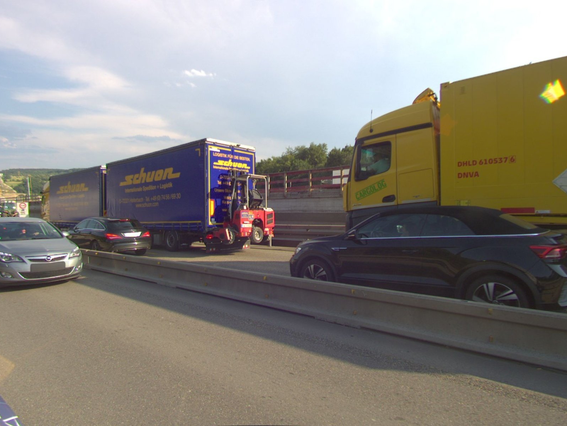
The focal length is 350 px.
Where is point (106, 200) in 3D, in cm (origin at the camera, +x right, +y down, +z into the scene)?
(-888, -64, 1719)

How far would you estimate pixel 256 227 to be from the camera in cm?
1293

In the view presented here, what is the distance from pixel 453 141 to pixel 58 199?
74.0ft

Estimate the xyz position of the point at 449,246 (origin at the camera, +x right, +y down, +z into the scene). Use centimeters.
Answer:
(217, 43, 480)

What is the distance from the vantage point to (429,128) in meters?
7.56

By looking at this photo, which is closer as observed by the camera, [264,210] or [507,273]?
[507,273]

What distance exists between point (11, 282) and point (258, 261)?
20.6 feet

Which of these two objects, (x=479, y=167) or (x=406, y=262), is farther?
(x=479, y=167)

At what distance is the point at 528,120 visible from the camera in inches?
257

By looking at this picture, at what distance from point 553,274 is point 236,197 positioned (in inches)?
405

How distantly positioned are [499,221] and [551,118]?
303 centimetres

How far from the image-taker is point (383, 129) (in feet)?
26.8

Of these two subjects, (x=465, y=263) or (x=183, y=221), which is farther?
(x=183, y=221)

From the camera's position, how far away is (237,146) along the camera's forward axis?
13433 millimetres

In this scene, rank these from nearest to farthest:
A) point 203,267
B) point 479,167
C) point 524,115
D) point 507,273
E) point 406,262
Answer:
1. point 507,273
2. point 406,262
3. point 524,115
4. point 479,167
5. point 203,267

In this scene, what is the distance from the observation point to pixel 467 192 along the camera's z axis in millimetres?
7084

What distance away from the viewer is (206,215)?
484 inches

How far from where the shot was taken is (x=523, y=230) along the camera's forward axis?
4.47 m

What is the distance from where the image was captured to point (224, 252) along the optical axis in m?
13.1

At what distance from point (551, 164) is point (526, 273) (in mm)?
2833

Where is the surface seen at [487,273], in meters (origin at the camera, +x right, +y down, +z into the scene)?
(2.48, 0.71, 4.50)

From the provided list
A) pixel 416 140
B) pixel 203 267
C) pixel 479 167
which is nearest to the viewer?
pixel 479 167

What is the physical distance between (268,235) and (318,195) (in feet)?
25.5
